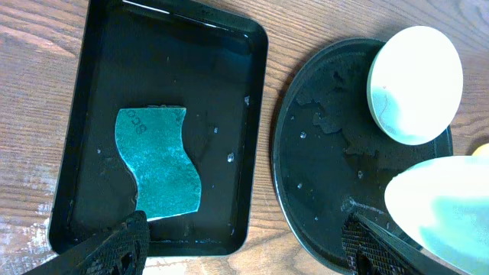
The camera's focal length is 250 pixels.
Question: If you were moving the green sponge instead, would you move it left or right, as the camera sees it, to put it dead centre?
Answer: Right

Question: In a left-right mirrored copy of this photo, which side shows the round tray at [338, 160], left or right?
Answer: Left

